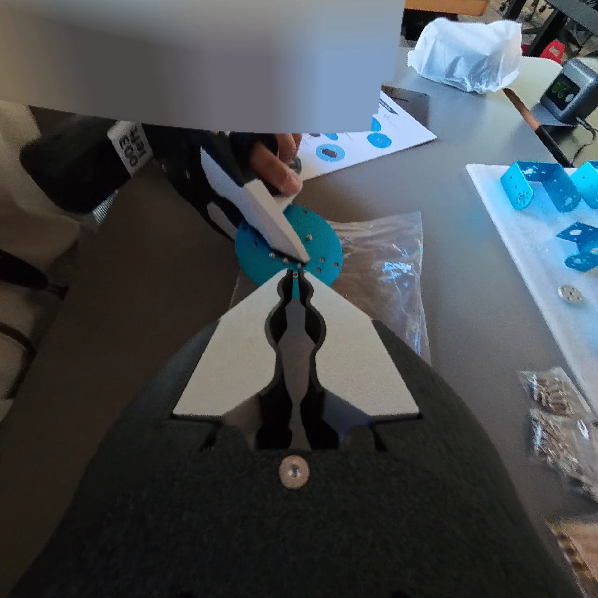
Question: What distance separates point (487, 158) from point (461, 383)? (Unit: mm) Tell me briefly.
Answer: As the crow flies, point (487, 158) to point (461, 383) is 335 millimeters.

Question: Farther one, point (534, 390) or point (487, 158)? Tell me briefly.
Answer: Looking at point (534, 390) and point (487, 158), the one further back is point (487, 158).

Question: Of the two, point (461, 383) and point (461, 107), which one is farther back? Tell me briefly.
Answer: Between point (461, 107) and point (461, 383), the one that lies farther from the camera is point (461, 107).

